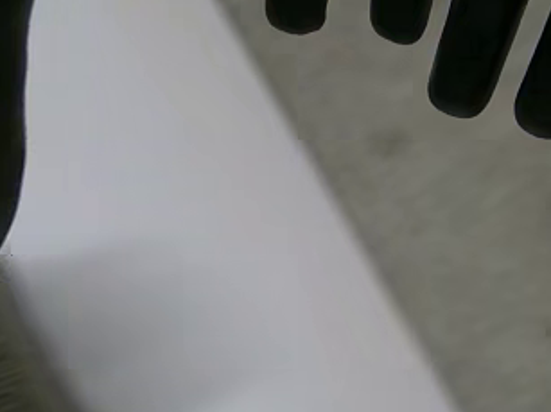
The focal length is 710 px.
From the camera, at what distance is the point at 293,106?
2.118 ft

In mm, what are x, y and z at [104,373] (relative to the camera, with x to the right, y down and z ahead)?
(-74, 73, 307)

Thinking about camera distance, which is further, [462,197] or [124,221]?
[462,197]

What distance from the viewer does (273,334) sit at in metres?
0.432

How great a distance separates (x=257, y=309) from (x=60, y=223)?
14.2 centimetres

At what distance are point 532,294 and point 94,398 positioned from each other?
39.0 cm

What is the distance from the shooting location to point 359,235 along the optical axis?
2.051 feet

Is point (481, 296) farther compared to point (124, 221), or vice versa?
point (481, 296)

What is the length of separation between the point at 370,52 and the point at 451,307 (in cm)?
22.9

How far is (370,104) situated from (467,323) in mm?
204

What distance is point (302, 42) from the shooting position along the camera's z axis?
25.06 inches

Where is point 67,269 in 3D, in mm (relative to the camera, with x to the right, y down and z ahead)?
(-95, 29, 325)

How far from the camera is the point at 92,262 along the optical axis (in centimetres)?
34.1

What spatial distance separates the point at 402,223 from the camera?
60.8 cm

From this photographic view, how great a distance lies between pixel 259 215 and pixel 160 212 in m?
0.109

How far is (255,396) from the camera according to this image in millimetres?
381

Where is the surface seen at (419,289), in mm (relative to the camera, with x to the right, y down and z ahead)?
(124, 72, 607)

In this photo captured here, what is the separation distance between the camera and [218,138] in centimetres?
51.9

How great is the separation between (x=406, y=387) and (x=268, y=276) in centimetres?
15.9

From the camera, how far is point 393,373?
53.5cm

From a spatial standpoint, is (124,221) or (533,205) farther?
(533,205)
